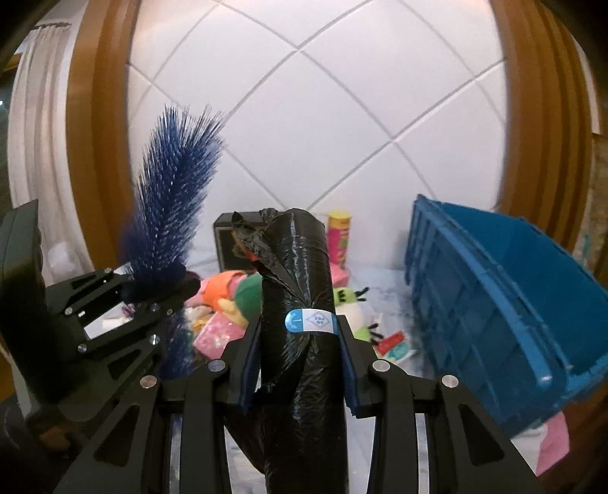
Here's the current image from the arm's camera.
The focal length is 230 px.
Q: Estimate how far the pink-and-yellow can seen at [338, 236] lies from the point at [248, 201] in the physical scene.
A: 0.350 m
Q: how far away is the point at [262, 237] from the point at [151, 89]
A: 1.009 m
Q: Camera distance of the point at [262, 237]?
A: 0.135 m
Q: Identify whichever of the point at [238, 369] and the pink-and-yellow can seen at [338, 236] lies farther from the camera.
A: the pink-and-yellow can seen at [338, 236]
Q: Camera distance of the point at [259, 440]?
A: 0.080 m
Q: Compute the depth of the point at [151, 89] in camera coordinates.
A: 0.617 m
